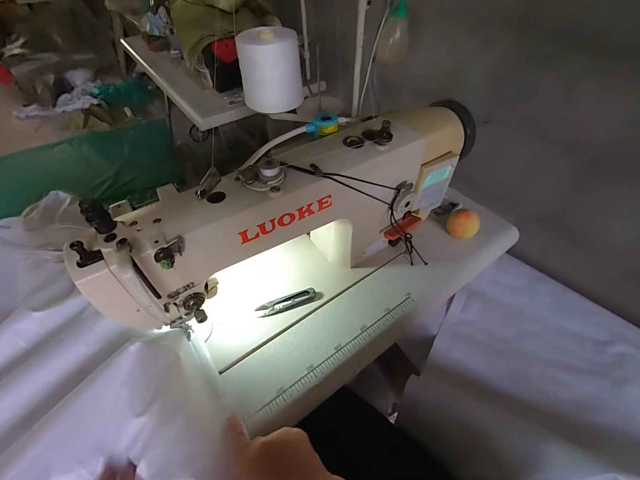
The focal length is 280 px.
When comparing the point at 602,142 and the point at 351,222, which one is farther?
the point at 602,142

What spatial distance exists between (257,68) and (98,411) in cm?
71.3

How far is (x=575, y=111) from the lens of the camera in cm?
64.4

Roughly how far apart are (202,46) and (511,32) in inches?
35.38

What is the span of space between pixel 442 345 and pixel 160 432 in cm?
55.4

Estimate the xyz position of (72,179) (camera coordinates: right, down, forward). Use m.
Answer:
(-1.748, -0.427, 1.971)

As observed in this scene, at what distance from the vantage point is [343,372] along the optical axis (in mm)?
405

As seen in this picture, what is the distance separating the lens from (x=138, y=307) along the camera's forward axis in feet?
0.98

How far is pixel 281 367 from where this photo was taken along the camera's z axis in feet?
1.32

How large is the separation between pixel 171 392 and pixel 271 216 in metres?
0.25

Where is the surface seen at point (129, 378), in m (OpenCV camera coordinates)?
(-0.248, 0.180, 0.363)

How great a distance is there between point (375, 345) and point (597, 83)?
73.3 centimetres

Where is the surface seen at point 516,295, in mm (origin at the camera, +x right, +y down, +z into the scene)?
(490, 138, 698)

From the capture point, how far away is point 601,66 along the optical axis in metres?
0.60

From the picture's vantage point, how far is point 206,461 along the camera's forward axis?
0.32 m

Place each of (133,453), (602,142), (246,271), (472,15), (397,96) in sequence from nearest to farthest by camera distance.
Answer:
(133,453), (246,271), (602,142), (472,15), (397,96)

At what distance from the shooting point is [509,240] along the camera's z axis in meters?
0.58

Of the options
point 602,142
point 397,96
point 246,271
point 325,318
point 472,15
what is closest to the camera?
point 325,318

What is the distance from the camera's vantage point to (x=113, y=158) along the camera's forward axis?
82.82 inches

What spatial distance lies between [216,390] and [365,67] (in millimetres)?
717

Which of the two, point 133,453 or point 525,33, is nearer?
point 133,453

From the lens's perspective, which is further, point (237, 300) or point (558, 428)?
point (558, 428)

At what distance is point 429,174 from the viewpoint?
46.1 cm
